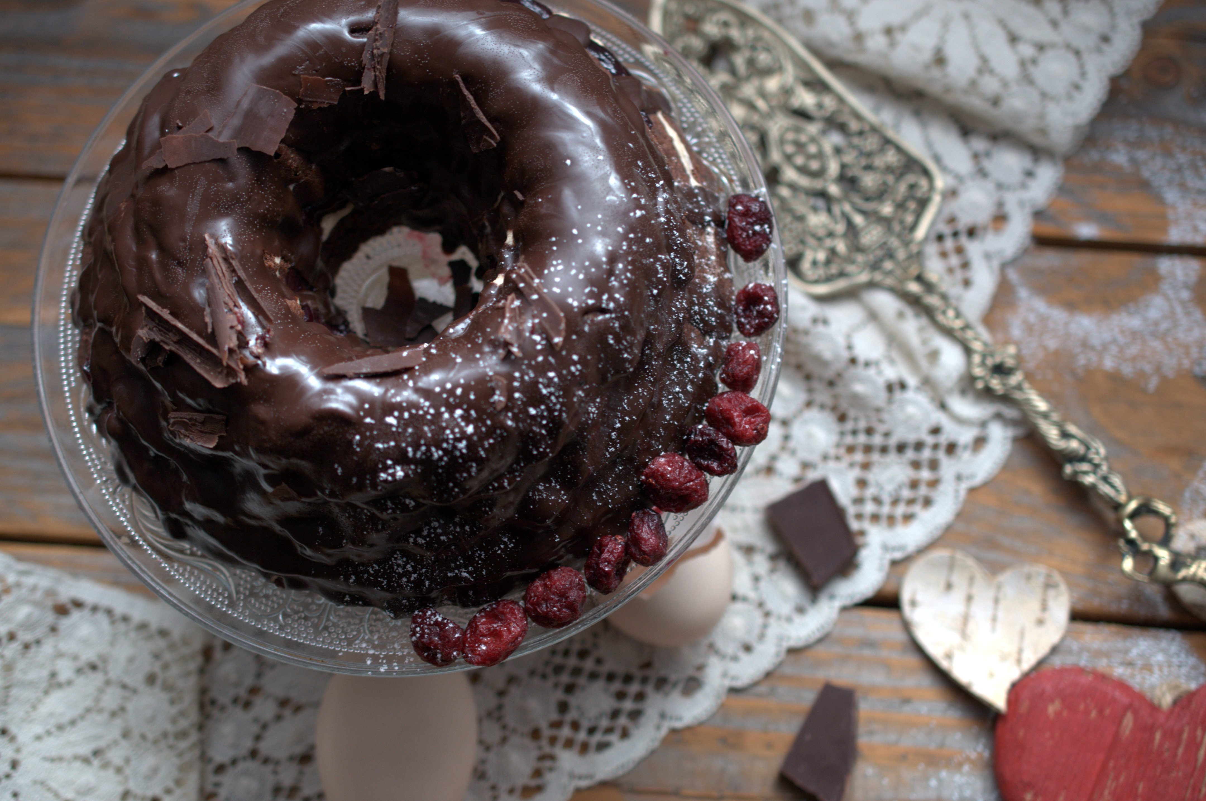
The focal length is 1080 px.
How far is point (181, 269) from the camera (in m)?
0.237
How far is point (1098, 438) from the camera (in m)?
0.370
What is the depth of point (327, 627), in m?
0.279
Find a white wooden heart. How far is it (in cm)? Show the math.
Location: (983, 619)
Opposite edges: (901, 592), (1057, 642)
Apparent span = sqrt((1057 - 901)^2 + (642 - 592)^2) = 164 px
Actual span: about 5.3 cm
Distance = focal length * actual span / apparent span = 1080 * 5.3 / 164 = 34.9 cm
